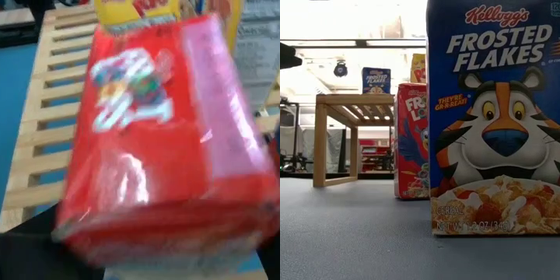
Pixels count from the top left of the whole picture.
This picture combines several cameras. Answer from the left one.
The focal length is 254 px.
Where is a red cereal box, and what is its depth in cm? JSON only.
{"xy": [162, 132], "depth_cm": 6.5}
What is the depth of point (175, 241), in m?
0.066
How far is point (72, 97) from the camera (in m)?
0.245
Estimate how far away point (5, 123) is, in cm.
45.7
